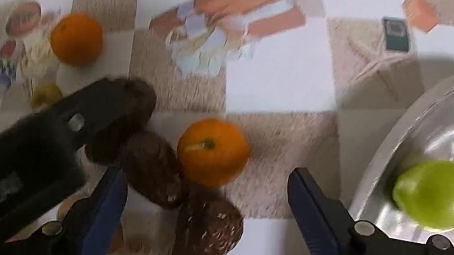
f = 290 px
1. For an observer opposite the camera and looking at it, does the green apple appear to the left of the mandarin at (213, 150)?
yes
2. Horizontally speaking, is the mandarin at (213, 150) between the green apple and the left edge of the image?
yes
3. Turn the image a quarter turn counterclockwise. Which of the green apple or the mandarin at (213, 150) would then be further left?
the mandarin
